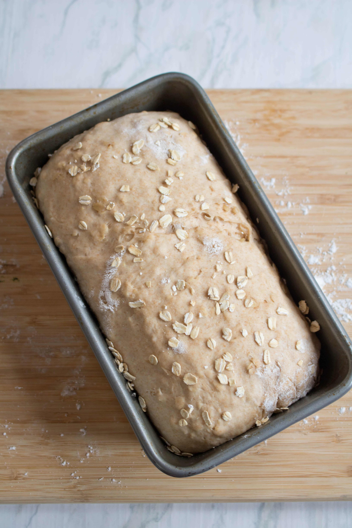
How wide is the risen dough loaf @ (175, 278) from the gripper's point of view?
0.112 m

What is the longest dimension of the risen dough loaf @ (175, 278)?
0.210 m

